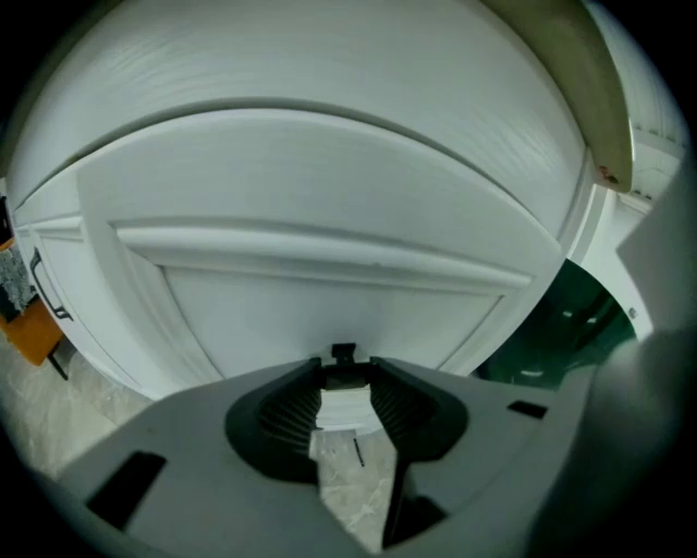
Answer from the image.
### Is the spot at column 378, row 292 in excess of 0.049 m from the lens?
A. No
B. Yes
B

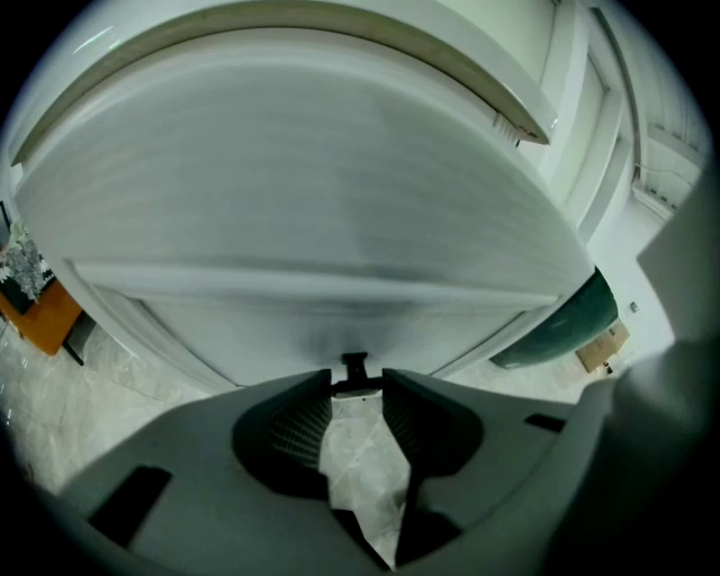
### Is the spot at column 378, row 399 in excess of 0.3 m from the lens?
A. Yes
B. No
A

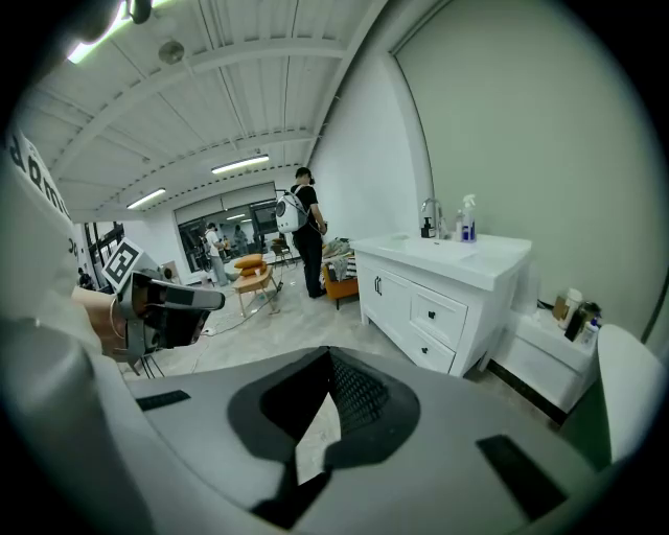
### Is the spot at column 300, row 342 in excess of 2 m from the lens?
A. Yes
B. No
B

